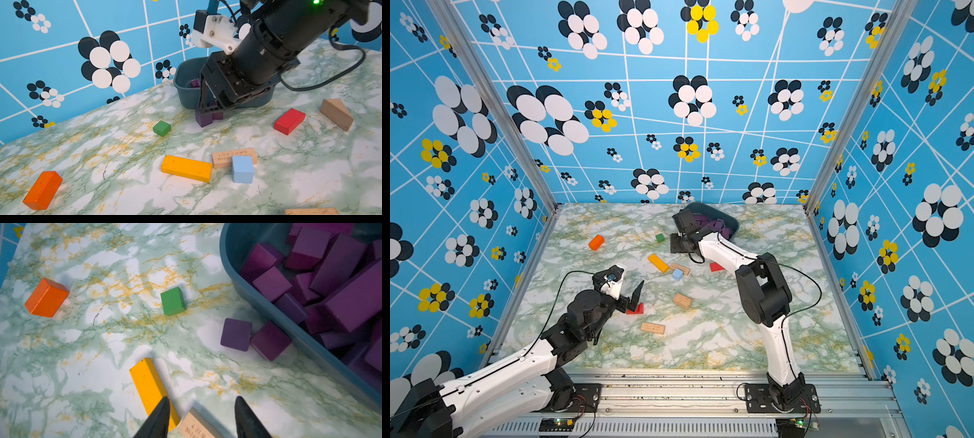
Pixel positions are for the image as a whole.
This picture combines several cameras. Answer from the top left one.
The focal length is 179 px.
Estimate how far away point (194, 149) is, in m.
0.369
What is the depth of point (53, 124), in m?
0.536
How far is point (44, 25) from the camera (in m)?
0.418
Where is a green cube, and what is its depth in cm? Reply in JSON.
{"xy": [162, 128], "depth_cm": 41.0}
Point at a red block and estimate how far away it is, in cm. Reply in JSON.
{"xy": [289, 121], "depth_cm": 35.5}
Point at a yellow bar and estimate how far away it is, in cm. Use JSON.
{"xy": [186, 168], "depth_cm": 32.1}
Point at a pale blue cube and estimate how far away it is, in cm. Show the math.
Position in the image: (242, 168)
Opposite edges: (232, 169), (253, 169)
Size in pixels = 253 - 232 = 21 px
Real size ≈ 3.2 cm
Depth = focal length * real size / size in pixels = 179 * 3.2 / 21 = 27.3 cm
